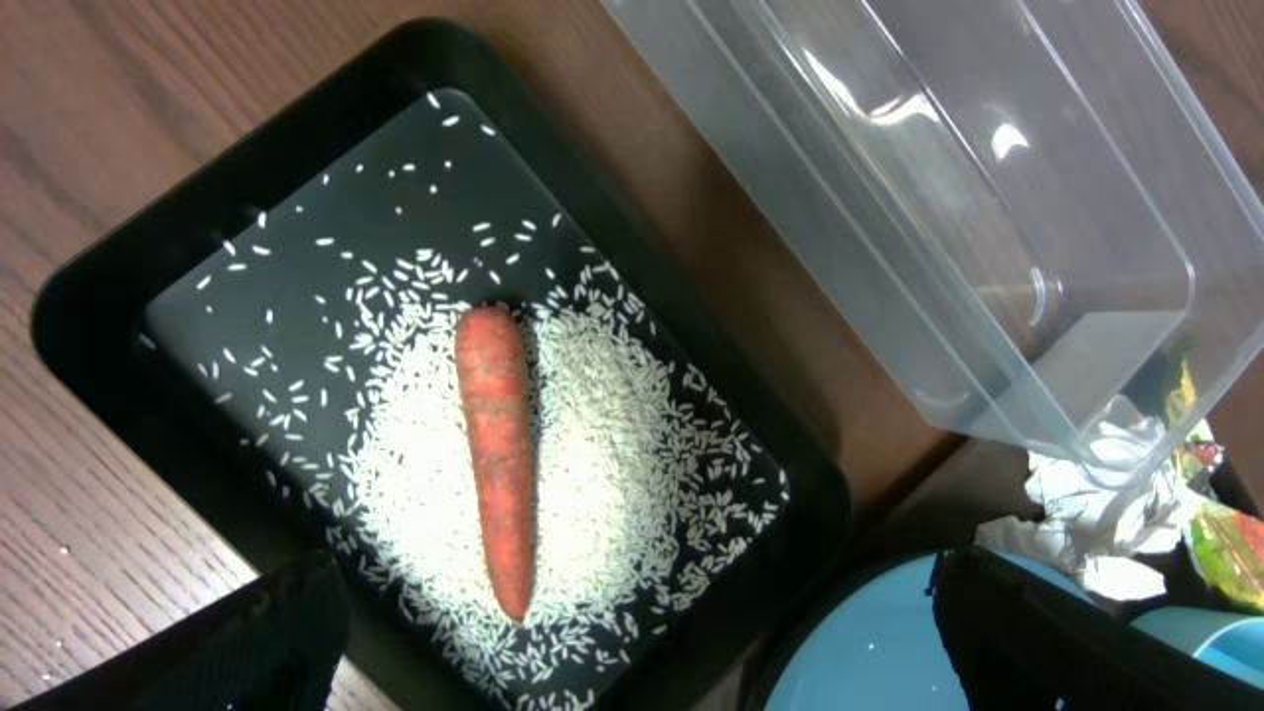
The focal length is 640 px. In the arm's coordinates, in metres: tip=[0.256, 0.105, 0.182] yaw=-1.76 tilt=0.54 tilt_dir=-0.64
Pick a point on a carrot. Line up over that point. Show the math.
Carrot: at (488, 344)
Spot straight below the gripper: (528, 448)
Offset right in the picture ≈ -0.017 m
Offset up in the picture ≈ 0.042 m
Picture right, in the arm's axes = (cos(yaw), sin(yaw)) = (cos(-1.76), sin(-1.76)) = (-0.188, -0.982)
Picture up, in the arm's axes = (-sin(yaw), cos(yaw)) = (0.982, -0.188)
Move = offset right × picture right + offset up × picture up = -0.017 × (-0.188, -0.982) + 0.042 × (0.982, -0.188) = (0.044, 0.009) m
Target = tip + move = (0.256, 0.105) + (0.044, 0.009) = (0.300, 0.114) m
Length of the move = √(0.044² + 0.009²) = 0.045 m
Already lined up (within 0.02 m)? 0.045 ≥ 0.02, so no
